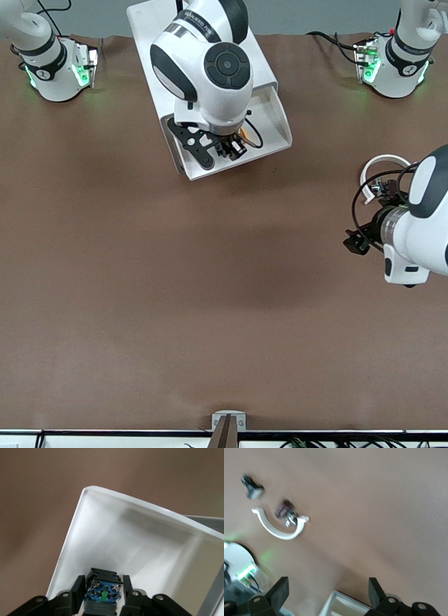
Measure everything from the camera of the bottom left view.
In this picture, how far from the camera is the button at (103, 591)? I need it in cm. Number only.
13.7
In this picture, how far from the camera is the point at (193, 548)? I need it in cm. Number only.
17.0
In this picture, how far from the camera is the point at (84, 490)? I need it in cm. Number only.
13.8
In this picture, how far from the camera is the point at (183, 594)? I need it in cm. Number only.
16.6
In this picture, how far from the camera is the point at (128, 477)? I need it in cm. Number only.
35.8
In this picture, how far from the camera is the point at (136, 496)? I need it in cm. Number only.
37.2
